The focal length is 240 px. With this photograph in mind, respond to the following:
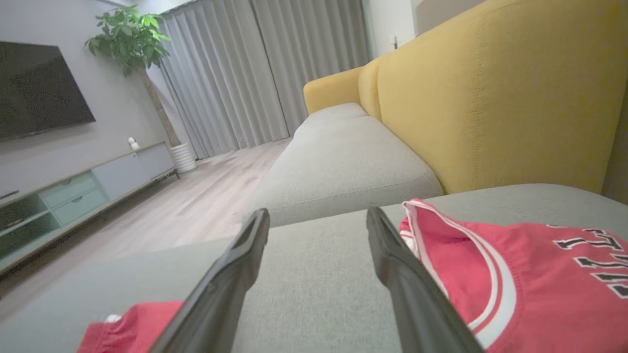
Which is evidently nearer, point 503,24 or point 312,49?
point 503,24

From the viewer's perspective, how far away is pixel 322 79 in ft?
8.979

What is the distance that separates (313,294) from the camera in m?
0.275

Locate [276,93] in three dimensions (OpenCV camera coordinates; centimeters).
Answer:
(-56.2, -154.2, 361.6)

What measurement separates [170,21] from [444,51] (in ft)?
13.739

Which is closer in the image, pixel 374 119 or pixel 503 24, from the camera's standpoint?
pixel 503 24

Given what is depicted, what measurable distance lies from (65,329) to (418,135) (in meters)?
0.915

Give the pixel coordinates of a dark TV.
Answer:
(39, 88)

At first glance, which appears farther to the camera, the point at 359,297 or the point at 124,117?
the point at 124,117

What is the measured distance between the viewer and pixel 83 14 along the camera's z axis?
244.9 centimetres

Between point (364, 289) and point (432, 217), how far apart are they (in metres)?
0.111

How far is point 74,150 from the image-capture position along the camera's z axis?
2193 millimetres

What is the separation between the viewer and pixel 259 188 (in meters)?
0.786

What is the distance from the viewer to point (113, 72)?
8.967 feet

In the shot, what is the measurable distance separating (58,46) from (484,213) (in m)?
3.585

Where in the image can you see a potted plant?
[132, 34]

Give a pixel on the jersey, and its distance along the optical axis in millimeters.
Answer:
(514, 264), 205 millimeters

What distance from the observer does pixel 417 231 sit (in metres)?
0.273

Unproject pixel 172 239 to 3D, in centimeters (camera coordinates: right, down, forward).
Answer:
(-84.9, 26.4, 143.9)

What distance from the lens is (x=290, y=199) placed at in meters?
0.665
